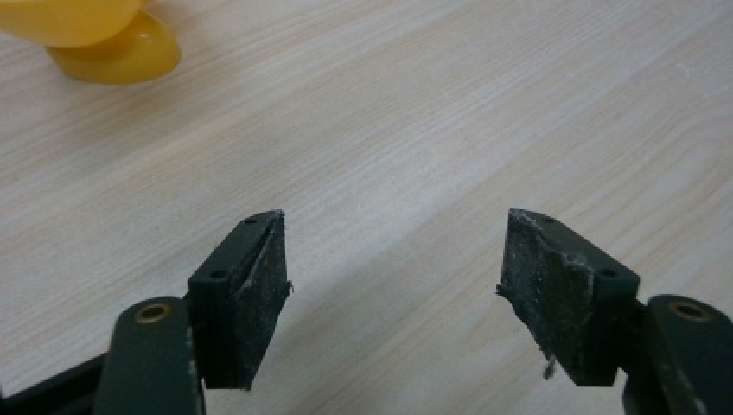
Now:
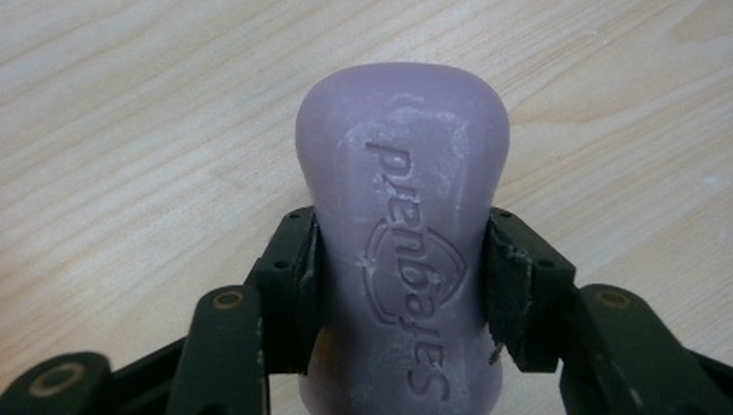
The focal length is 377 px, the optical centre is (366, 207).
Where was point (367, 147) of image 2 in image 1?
out of view
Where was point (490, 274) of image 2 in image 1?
on the gripper
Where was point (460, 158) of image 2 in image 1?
out of view
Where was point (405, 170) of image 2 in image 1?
out of view
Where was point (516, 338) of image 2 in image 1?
on the gripper
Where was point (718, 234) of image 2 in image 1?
out of view
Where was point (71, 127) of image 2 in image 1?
out of view
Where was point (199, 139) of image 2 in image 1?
out of view
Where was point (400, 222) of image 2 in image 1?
out of view
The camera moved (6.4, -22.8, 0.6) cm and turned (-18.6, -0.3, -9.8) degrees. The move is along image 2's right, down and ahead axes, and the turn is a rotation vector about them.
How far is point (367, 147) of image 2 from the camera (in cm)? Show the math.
Same point in image 1: out of view, so can't triangulate
Depth ≈ 7.3 cm
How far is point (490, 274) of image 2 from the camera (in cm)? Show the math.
Same point in image 1: it moves with the camera, so can't triangulate
Depth ≈ 8.2 cm
